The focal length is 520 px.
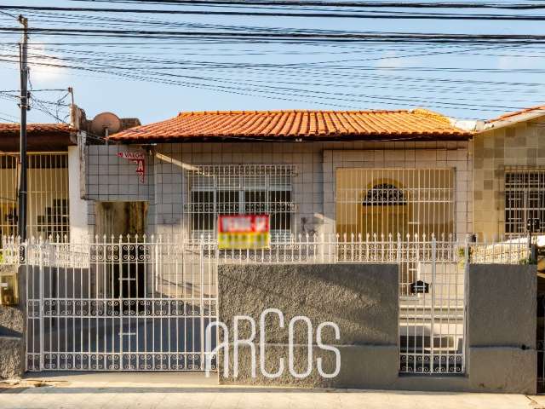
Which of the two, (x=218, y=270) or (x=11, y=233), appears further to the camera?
(x=11, y=233)

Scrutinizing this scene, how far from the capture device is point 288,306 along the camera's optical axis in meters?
6.18

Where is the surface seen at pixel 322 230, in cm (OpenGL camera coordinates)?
(93, -48, -973)

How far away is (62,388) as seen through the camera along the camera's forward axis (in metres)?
6.07

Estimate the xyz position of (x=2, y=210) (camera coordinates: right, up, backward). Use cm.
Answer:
(-613, -13, -1181)

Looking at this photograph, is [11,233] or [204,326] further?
[11,233]

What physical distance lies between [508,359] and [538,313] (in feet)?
2.24

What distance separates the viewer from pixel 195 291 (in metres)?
9.71

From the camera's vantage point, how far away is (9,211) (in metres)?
11.9

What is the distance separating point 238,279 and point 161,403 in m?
1.61

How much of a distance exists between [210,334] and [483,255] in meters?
3.63

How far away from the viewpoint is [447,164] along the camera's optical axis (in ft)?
31.9

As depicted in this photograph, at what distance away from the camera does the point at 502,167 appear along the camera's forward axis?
32.2ft

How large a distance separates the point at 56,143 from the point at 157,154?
218 centimetres

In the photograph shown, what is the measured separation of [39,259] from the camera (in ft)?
21.4

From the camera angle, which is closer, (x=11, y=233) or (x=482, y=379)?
(x=482, y=379)

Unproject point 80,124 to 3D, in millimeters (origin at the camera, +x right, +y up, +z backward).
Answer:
(-4011, 1663, -10891)

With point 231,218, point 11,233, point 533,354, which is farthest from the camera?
point 11,233

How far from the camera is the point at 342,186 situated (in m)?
10.0

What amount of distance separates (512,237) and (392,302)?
478 cm

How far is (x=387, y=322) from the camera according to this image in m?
6.11

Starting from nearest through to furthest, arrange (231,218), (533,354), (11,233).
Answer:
(533,354), (231,218), (11,233)

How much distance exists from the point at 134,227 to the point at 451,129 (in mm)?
7319
